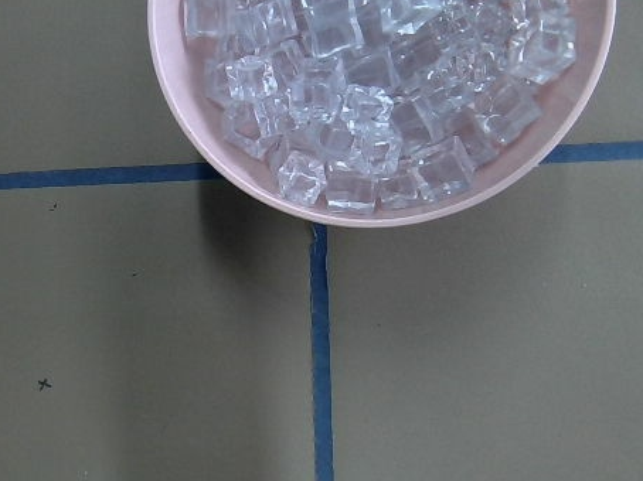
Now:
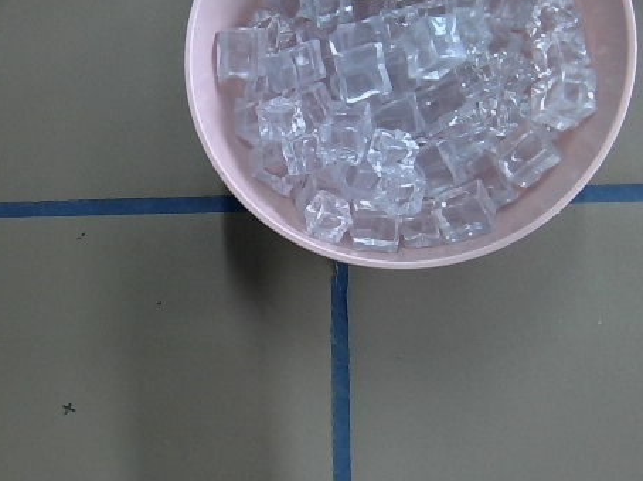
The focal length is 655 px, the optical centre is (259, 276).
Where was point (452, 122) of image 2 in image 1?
[428, 77]
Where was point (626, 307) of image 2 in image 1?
[611, 268]
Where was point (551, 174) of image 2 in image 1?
[531, 129]
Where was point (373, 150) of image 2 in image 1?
[346, 108]
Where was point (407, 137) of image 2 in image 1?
[381, 93]
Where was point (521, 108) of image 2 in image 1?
[499, 61]
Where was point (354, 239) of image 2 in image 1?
[330, 202]
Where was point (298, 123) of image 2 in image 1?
[269, 83]
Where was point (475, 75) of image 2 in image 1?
[450, 27]
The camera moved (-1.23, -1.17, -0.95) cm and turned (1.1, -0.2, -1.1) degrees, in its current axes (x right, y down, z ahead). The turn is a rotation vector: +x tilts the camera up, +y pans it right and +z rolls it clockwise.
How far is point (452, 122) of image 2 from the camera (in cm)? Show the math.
In image 1: (428, 77)
Lens distortion: small
Without the rotation = (428, 77) rotated by (-1.1, 0.2, 1.1) degrees = (433, 94)
Shift in y = 94 - 122 = -28 px
Pixels from centre = 94 - 276 = -182 px
Depth = (focal length * move down - pixels from centre * move ahead) / shift = (655 * (-1.17) - (-182) * (-0.95)) / (-28) = (-766.35 - 172.9) / (-28) = -939.25 / (-28) = 33.5 cm
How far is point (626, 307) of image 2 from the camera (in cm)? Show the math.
In image 1: (611, 268)
Lens distortion: small
Without the rotation = (611, 268) rotated by (-1.1, 0.2, 1.1) degrees = (614, 287)
Shift in y = 287 - 307 = -20 px
Pixels from centre = 287 - 276 = 11 px
Depth = (focal length * move down - pixels from centre * move ahead) / shift = (655 * (-1.17) - 11 * (-0.95)) / (-20) = (-766.35 - (-10.45)) / (-20) = -755.9 / (-20) = 37.8 cm
